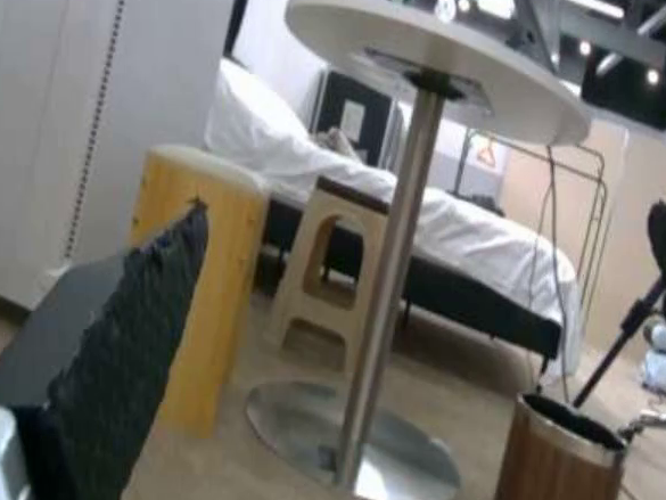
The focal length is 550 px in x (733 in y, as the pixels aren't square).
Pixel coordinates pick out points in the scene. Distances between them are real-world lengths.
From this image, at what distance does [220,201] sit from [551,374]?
165.4 centimetres

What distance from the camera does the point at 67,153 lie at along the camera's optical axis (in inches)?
53.17

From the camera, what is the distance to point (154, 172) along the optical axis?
3.917 feet

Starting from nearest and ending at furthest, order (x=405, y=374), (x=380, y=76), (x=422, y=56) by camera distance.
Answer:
(x=422, y=56), (x=380, y=76), (x=405, y=374)

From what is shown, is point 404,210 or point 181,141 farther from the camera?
point 181,141

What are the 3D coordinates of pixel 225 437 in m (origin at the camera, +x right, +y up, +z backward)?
(-0.232, -0.309, -1.257)

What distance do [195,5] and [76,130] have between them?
46.0cm

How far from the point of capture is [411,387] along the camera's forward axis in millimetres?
2081

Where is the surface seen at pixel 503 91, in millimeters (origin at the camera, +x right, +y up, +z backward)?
(392, 273, -1229)

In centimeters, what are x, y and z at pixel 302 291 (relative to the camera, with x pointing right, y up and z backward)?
(-10.5, -10.8, -201.4)

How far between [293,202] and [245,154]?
277mm

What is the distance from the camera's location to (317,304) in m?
1.982

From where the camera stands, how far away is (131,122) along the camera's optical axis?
1.483m

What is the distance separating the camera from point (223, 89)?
254.5 cm

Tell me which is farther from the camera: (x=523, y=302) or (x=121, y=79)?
(x=523, y=302)

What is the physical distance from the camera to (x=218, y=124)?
255.0cm

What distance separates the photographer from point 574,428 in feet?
3.833

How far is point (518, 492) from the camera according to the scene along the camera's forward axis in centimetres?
105.6

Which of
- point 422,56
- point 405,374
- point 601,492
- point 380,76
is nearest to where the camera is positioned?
point 601,492

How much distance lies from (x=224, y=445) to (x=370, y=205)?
39.14 inches

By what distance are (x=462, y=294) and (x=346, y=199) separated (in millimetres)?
668

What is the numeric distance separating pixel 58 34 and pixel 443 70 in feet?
2.954

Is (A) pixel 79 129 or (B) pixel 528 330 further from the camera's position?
(B) pixel 528 330
